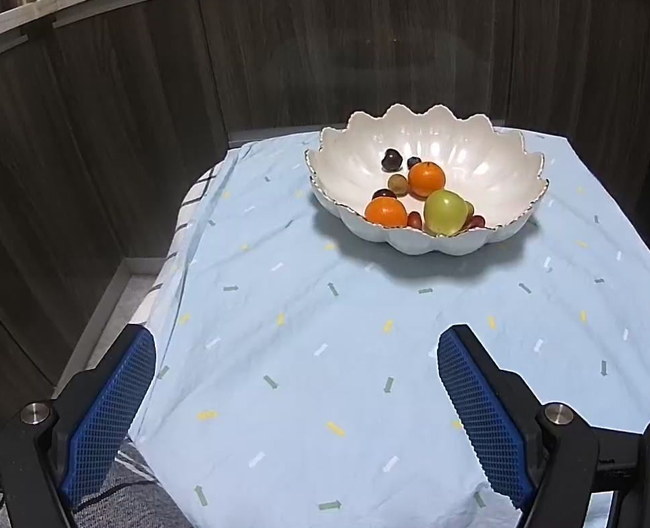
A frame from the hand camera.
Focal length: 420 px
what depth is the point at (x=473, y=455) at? about 267mm
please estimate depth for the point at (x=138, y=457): about 271mm
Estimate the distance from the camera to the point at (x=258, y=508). about 252mm
